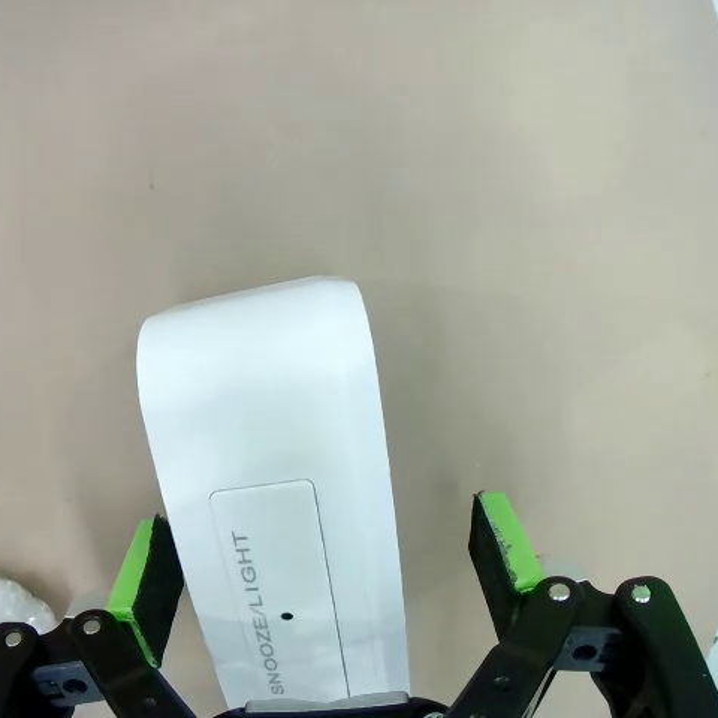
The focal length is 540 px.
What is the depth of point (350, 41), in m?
0.155
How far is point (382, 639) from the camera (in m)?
0.115
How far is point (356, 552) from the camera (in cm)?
11.0
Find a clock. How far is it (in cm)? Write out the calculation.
Pixel: (261, 389)
Opposite edges: (166, 512), (390, 481)
Size in the image = √((390 - 166)² + (512 - 481)²) = 226 px
Real size ≈ 4.7 cm
Distance from the camera = focal length · real size / size in the image = 540 · 4.7 / 226 = 11.2 cm
